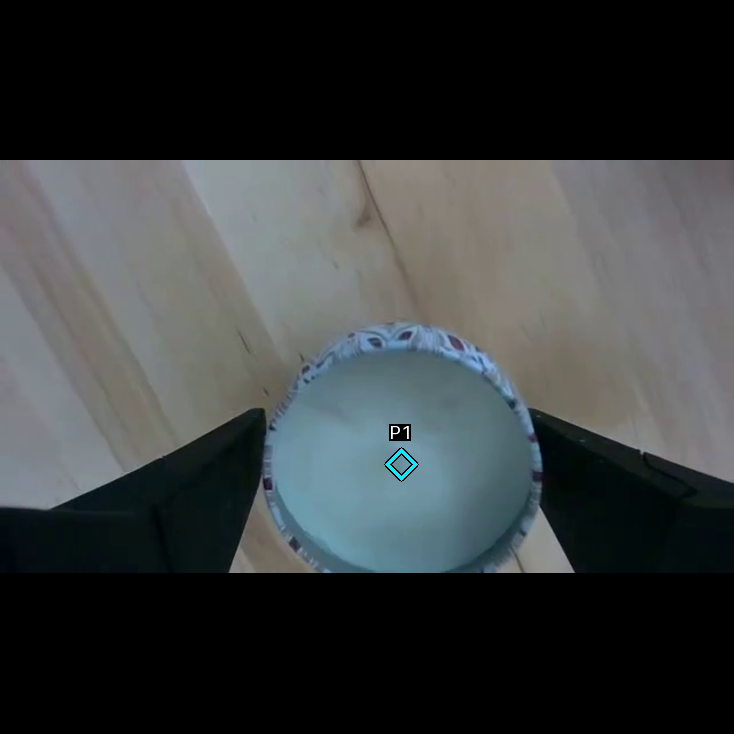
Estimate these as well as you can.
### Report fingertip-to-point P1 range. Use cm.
about 2.6 cm

